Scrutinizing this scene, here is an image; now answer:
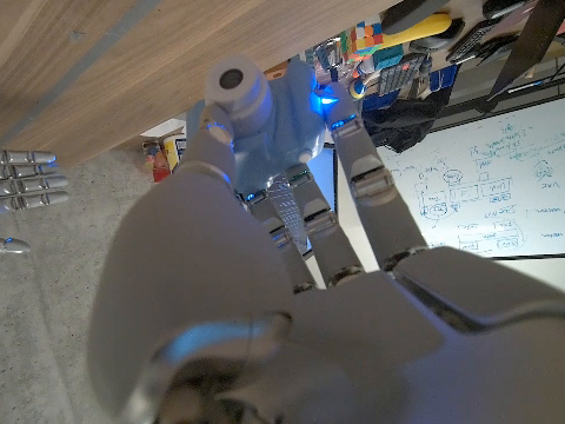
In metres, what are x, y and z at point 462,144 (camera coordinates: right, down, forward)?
(1.029, -0.356, 1.687)

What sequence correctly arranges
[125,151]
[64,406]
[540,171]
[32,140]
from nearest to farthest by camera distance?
[32,140] < [64,406] < [125,151] < [540,171]

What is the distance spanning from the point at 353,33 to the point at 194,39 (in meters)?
0.326

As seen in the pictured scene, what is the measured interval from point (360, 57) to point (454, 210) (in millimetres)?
1488

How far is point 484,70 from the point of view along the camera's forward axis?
1.545m

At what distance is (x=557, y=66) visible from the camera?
146.1cm

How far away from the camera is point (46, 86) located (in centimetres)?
35.4

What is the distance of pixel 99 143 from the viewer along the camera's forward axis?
64.8 centimetres

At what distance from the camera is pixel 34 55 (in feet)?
0.960

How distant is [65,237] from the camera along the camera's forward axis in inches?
30.03

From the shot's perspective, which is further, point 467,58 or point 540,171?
point 540,171

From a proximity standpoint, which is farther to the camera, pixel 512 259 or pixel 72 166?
pixel 512 259

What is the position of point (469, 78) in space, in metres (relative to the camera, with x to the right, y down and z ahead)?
(0.991, -0.658, 1.584)

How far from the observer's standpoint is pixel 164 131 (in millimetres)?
837

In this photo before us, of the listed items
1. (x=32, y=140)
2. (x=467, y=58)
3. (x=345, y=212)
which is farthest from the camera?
(x=345, y=212)

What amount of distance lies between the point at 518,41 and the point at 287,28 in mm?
550

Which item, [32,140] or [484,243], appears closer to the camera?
[32,140]

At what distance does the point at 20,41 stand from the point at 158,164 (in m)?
0.802

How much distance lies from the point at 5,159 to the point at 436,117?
5.150 ft

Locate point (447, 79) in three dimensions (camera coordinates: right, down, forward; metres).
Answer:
(0.698, -0.519, 1.248)

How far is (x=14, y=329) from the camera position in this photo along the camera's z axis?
615mm

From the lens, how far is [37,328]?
66.0cm

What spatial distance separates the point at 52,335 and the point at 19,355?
83mm
